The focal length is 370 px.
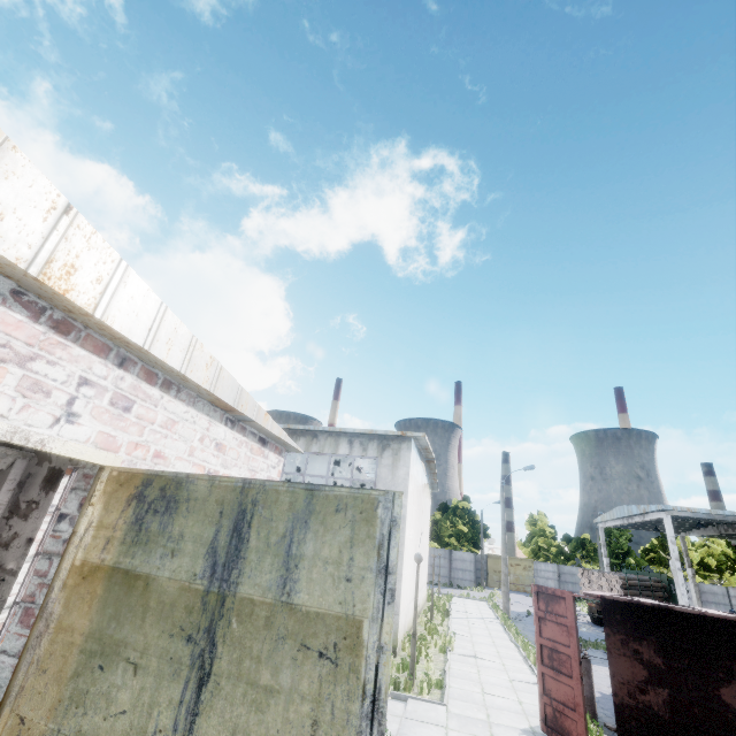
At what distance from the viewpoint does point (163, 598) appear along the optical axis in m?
2.61

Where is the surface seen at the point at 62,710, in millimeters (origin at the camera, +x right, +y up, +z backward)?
(-2053, -2301, -2475)

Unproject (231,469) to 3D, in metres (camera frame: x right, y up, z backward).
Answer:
(-1.93, -1.44, -5.22)

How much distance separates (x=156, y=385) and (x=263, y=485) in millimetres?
1959

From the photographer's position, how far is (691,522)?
103ft

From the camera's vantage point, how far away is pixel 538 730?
8.88m

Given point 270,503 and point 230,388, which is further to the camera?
point 230,388

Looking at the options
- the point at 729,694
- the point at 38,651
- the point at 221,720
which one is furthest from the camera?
the point at 729,694

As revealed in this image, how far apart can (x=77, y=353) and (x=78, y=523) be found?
145 centimetres

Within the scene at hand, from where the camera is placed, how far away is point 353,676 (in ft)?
6.86

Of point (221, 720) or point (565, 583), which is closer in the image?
point (221, 720)

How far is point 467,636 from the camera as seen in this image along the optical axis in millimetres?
17859

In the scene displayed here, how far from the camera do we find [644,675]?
866 cm

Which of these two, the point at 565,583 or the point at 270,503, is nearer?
the point at 270,503

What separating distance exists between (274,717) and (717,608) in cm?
6317

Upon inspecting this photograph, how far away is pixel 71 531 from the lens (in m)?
3.14

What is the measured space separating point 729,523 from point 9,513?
4169 cm

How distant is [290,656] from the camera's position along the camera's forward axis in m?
2.23

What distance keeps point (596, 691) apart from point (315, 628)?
15.8 metres

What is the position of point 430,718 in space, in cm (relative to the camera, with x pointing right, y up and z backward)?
(148, -828, -870)

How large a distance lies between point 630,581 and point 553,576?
2459cm

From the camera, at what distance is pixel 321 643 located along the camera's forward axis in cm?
221

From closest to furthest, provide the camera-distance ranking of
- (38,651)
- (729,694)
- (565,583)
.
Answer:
(38,651)
(729,694)
(565,583)
